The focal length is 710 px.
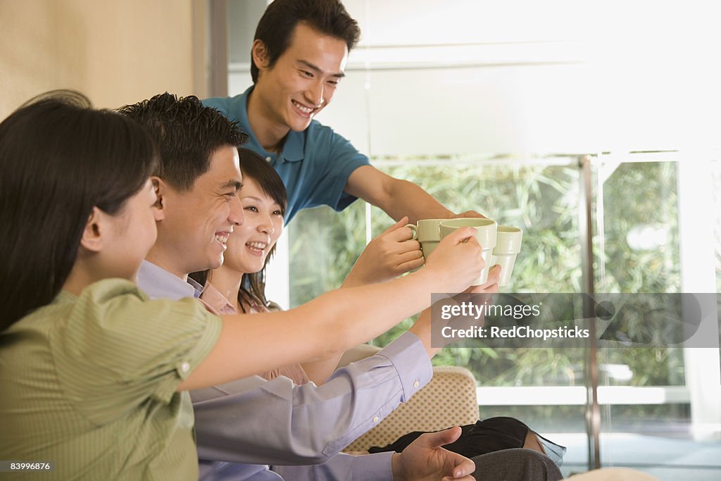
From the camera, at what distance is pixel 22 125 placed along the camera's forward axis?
2.69 ft

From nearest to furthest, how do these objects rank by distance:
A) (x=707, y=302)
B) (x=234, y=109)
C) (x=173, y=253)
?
(x=173, y=253) → (x=234, y=109) → (x=707, y=302)

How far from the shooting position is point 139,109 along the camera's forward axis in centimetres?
128

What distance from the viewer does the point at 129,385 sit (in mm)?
720

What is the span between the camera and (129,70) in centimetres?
218

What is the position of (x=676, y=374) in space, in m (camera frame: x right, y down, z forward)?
(1.20, 0.51, 2.69)

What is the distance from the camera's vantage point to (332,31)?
190 centimetres

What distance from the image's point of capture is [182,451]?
2.78 ft

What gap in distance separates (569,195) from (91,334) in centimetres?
248

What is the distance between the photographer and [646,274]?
8.96 ft

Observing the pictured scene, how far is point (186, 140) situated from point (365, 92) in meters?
1.56

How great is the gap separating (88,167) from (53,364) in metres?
0.22

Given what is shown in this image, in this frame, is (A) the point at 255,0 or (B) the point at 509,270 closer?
(B) the point at 509,270

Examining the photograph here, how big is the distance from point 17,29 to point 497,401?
223 cm

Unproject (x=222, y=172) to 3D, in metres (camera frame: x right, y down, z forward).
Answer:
(-0.24, -0.12, 1.25)

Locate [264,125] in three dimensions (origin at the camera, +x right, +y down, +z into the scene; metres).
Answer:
(-0.26, -0.31, 1.92)

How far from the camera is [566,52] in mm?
2715

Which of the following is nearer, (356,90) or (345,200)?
(345,200)

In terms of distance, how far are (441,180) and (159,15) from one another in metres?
1.19

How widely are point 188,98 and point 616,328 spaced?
205 cm

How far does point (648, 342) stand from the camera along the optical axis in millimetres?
2705

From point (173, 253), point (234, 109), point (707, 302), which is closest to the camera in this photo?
point (173, 253)

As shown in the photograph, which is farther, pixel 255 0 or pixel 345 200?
pixel 255 0
